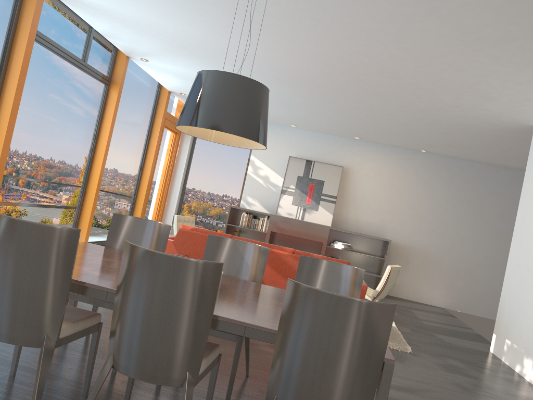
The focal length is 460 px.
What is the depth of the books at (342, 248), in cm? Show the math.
Edges: (329, 245), (352, 249)
Physical size ≈ 48.2 cm
Size in pixels = sqrt((352 - 329)^2 + (249 - 245)^2) = 23 px
Depth = focal length * physical size / size in pixels = 460 * 48.2 / 23 = 964.0 cm
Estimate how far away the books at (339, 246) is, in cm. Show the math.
Edges: (330, 245), (350, 245)
Physical size ≈ 43.4 cm
Size in pixels = 350 - 330 = 20 px
Depth = focal length * physical size / size in pixels = 460 * 43.4 / 20 = 998.2 cm
